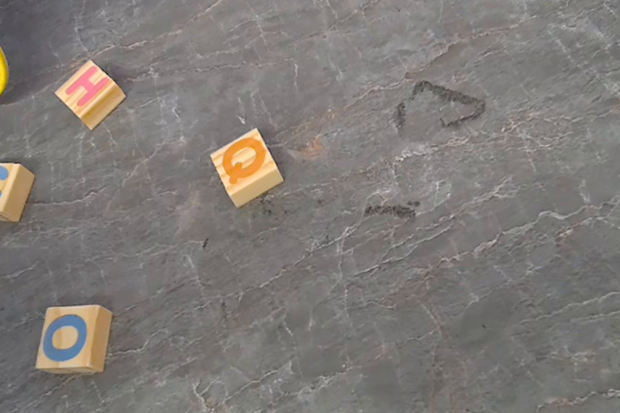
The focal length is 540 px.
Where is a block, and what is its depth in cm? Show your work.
Position in the image: (246, 165)
Endpoints: (232, 142), (261, 194)
Size in pixels = √((261 − 232)² + (194 − 142)²) = 60 px
Real size ≈ 3.3 cm
Distance from the camera = focal length × real size / size in pixels = 540 × 3.3 / 60 = 29.7 cm
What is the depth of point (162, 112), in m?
0.336
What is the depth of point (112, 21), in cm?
37.4
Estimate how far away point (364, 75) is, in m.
0.320
